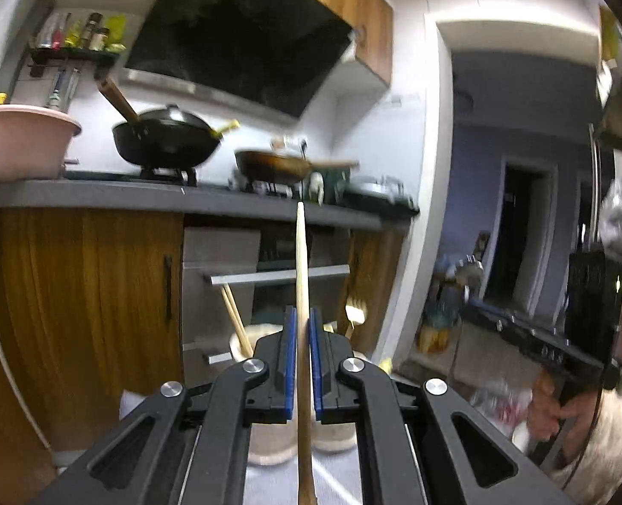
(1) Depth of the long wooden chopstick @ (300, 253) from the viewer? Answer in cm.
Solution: 15.1 centimeters.
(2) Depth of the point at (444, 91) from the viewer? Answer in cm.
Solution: 108.5 centimeters.
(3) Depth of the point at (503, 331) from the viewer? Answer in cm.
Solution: 16.6 centimeters.
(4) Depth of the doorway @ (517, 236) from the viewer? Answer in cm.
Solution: 282.9 centimeters.
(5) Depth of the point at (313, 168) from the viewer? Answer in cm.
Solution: 98.3 centimeters.
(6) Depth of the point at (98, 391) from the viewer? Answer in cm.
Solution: 39.6 centimeters.
